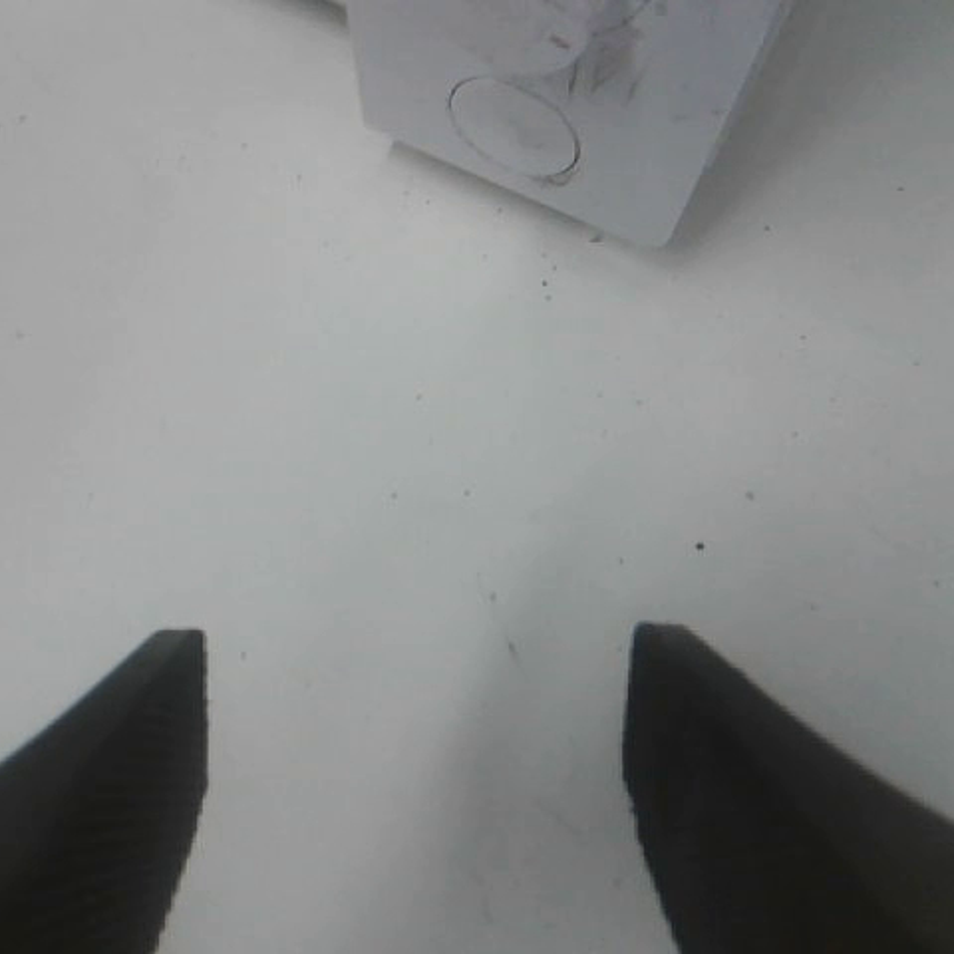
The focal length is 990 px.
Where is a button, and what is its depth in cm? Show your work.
Location: (513, 128)
Edge pixels: (452, 91), (573, 164)
Size in the image = sqrt((573 - 452)^2 + (164 - 91)^2) = 141 px
True size ≈ 3.4 cm
Distance from the camera = focal length * true size / size in the image = 990 * 3.4 / 141 = 23.9 cm
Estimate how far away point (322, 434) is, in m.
0.270
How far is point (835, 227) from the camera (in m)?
0.285
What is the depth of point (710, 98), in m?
0.202
